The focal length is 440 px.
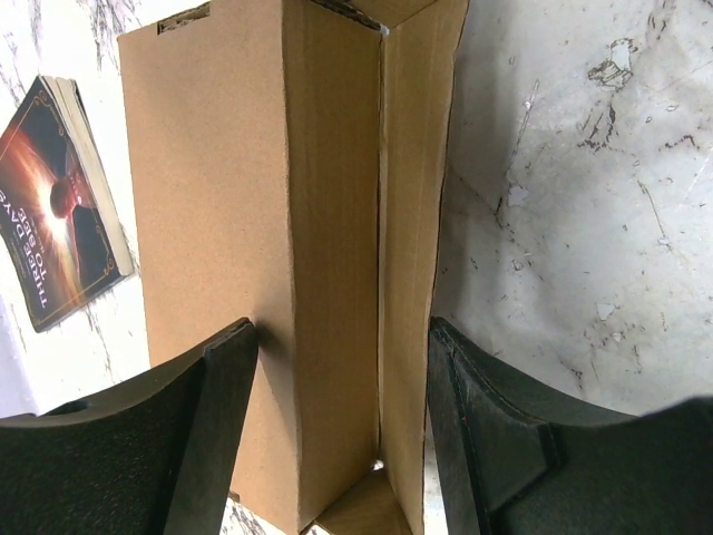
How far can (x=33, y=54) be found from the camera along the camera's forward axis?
0.337 metres

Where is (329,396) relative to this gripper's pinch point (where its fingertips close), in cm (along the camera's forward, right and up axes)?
(0.4, -0.4, -2.5)

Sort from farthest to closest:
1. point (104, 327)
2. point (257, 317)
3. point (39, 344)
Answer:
point (39, 344) > point (104, 327) > point (257, 317)

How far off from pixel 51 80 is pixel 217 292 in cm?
24.9

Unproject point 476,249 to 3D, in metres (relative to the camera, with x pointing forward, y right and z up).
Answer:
(0.151, 0.040, 0.008)

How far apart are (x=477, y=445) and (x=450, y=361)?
0.026m

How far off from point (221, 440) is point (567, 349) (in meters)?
0.107

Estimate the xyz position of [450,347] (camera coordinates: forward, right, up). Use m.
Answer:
(0.113, 0.023, -0.019)

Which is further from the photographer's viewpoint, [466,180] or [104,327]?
[104,327]

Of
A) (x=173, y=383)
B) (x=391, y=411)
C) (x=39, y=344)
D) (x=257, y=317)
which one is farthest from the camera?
(x=39, y=344)

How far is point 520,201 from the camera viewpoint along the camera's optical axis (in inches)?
5.50

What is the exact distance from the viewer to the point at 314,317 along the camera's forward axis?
0.473 feet

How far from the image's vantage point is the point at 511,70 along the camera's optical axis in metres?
0.135

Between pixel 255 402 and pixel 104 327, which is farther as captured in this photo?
pixel 104 327

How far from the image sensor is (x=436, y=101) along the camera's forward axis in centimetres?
13.1

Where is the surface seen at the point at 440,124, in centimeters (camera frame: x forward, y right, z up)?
(13.0, 2.4, 4.5)

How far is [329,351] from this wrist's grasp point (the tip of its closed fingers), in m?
0.009

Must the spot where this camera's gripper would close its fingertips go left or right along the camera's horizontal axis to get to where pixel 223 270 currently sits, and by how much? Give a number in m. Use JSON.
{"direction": "left", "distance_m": 0.041}

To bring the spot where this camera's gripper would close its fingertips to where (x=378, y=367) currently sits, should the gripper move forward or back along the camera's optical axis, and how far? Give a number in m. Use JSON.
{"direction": "forward", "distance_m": 0.023}

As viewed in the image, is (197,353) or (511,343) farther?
(511,343)

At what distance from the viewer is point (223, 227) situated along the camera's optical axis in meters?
0.149

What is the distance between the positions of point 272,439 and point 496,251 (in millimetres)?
101

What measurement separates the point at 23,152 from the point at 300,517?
351mm

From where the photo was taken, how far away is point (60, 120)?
29.5cm

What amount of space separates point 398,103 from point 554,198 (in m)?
0.059

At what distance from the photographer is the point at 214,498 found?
0.102 m

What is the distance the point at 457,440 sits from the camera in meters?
0.099
